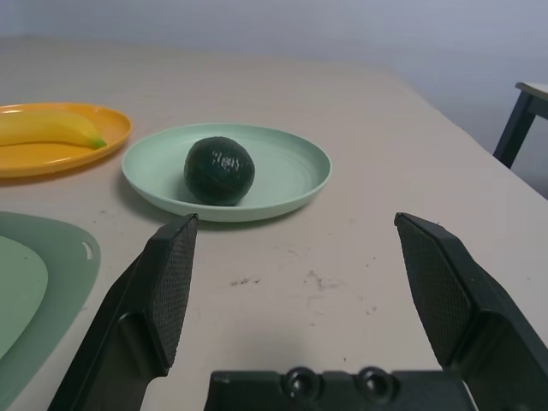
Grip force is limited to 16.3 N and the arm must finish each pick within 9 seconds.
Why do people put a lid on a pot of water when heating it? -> A lid traps heat and steam, so the water boils sooner.
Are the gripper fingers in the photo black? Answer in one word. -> Yes
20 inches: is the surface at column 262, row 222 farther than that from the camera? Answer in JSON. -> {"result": false}
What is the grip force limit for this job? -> The grip force limit is 16.3 N.
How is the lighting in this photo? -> The lighting is soft and fairly even, with only faint shadows on the table.
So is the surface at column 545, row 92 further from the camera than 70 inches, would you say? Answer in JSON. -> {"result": false}
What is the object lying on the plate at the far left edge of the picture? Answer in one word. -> Banana
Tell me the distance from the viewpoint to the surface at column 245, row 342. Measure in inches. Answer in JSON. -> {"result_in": 6.8}
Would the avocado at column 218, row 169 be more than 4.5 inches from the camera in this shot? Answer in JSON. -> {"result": true}
